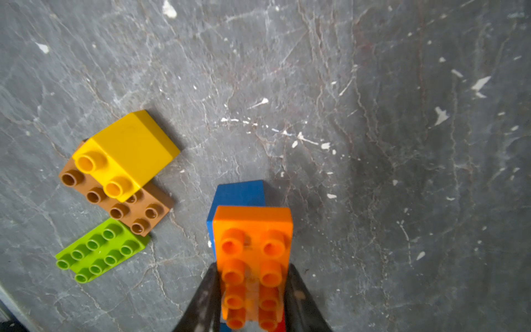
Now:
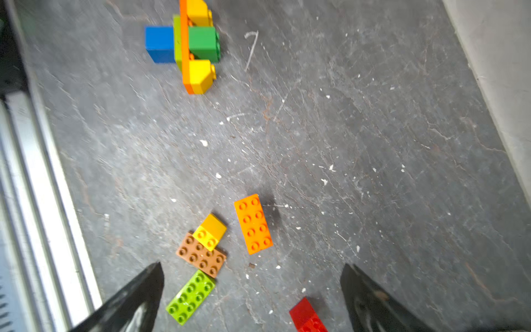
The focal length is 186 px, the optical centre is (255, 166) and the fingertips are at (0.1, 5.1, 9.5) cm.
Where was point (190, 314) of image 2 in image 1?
[100, 272]
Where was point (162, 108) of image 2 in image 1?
out of view
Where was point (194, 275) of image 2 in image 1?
[104, 224]
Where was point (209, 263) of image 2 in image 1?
[132, 212]
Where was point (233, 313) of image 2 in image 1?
[179, 282]
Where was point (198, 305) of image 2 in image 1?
[118, 262]
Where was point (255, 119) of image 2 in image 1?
out of view
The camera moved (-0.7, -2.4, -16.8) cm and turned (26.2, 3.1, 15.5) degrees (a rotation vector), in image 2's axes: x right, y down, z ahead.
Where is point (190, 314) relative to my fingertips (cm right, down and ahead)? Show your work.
Match in image 1: (100, 272)
Lens distortion: small
With the camera's turn undone = (100, 272) rotated by (-26.2, -3.1, -15.5) degrees = (42, 545)
Disparity in y = 545 - 314 = 231 px
Pixels from centre = 545 - 166 = 379 px
Depth = (focal length * move down - pixels from centre * move ahead) / disparity = (186 * (-2.4) - 379 * (-16.8)) / 231 = (-446.4 - (-6367.2)) / 231 = 5920.8 / 231 = 25.6 cm
Right of the camera: about -9.0 cm
Down from the camera: about 18.9 cm
From the fingertips = (right, down, depth) - fingertips = (-9.0, 18.9, 25.6) - (0.1, 5.1, 9.5) = (-9.1, 13.8, 16.1) cm
Between the fingers? no
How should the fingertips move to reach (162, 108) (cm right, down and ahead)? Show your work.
Match in image 1: out of view, so can't triangulate
Estimated depth: about 27.9 cm
Right of the camera: about -13.9 cm
Down from the camera: about -8.2 cm
From the fingertips = (right, down, depth) - fingertips = (-13.9, -8.2, 27.9) - (0.1, 5.1, 9.5) = (-14.0, -13.3, 18.4) cm
Between the fingers? no
